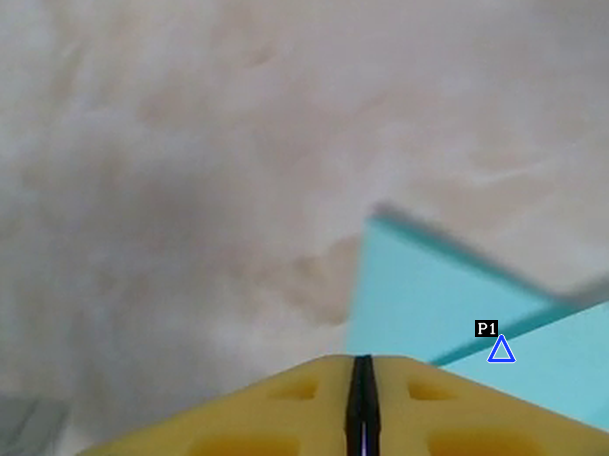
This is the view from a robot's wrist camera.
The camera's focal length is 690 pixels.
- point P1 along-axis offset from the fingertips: 6.0 centimeters
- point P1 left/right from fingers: right by 3.4 centimeters
